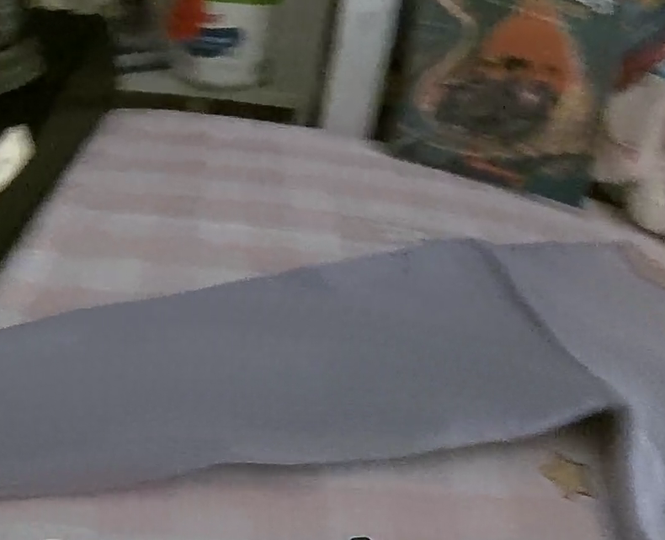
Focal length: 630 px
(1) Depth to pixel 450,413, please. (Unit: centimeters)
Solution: 26.5
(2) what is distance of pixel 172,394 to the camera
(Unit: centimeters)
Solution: 23.6
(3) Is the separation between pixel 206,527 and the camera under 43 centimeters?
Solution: yes
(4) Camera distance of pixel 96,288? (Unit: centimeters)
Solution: 28.2
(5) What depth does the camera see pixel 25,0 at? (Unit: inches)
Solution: 13.4
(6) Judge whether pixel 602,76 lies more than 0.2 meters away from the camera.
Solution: yes
